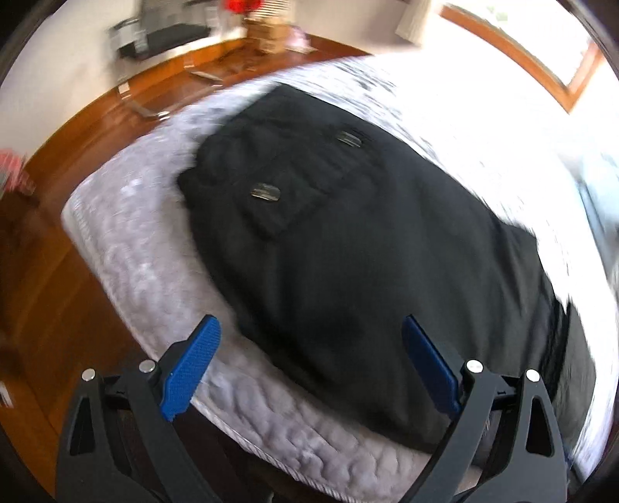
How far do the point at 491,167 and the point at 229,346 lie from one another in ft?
1.762

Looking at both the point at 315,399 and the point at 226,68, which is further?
the point at 226,68

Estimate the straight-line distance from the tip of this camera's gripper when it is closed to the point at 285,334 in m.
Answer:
0.021

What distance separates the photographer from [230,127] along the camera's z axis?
0.205 meters

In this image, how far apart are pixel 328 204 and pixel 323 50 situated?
2544mm

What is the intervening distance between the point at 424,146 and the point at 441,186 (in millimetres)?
174

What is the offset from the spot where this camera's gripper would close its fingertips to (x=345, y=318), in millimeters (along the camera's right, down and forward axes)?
(21, 4, 7)

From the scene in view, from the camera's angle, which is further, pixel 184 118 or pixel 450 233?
pixel 184 118

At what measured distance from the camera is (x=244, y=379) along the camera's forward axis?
147 mm

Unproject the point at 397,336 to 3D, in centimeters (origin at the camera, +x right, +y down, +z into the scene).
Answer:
(5.4, 5.1, 13.7)

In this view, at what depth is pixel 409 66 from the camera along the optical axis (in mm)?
604

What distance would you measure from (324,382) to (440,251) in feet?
0.418

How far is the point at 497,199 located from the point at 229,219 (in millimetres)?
415

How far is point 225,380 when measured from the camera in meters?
0.145

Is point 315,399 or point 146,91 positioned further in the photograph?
point 146,91

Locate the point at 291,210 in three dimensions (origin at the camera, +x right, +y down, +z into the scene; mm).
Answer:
(-13, -30, 161)

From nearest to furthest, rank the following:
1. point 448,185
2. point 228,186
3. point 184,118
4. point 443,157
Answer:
1. point 228,186
2. point 448,185
3. point 184,118
4. point 443,157

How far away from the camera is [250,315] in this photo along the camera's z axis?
14.5cm

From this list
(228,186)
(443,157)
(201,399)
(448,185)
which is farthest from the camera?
(443,157)

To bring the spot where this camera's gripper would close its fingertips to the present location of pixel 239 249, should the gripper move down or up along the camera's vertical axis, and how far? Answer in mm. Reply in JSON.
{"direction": "up", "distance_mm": 38}

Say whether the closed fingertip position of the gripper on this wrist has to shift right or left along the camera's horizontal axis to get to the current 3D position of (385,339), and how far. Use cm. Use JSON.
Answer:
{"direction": "right", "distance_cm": 4.6}

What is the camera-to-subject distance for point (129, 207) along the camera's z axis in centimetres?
19.1

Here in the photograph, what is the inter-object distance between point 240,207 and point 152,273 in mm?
97

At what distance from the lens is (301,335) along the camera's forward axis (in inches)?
5.31

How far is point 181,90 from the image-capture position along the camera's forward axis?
118.1 cm

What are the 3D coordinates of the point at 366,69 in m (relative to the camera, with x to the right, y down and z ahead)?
(0.144, -0.482, 0.471)

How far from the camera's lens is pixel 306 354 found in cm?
13.3
